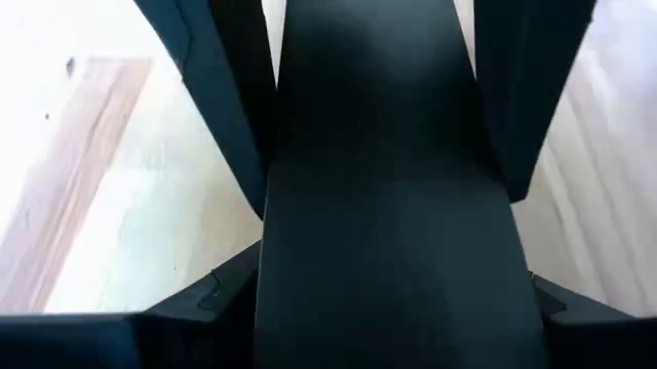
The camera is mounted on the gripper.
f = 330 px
(1) Distance from camera to the surface at (x=471, y=330): does it exceed 12 cm? True or false?
Solution: false
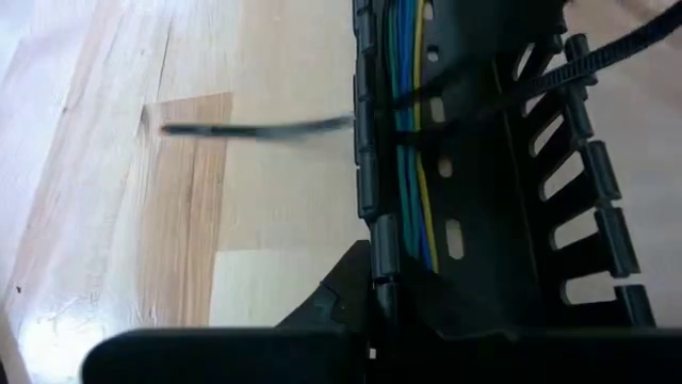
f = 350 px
(2) Distance from camera to the slotted tray at (x=501, y=203): does it exceed 20 cm? True or false?
Solution: false
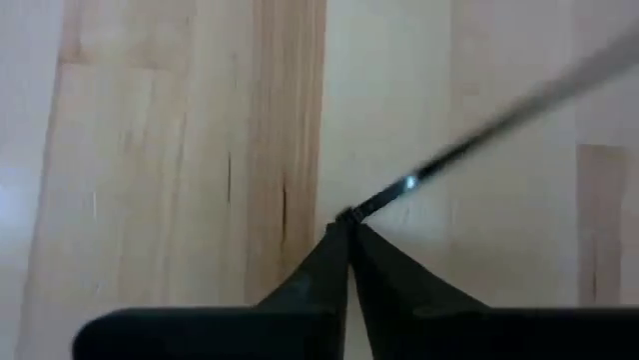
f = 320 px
(3) Distance from camera to the surface at (x=420, y=235): does it exceed 7 cm? True or false?
Solution: true
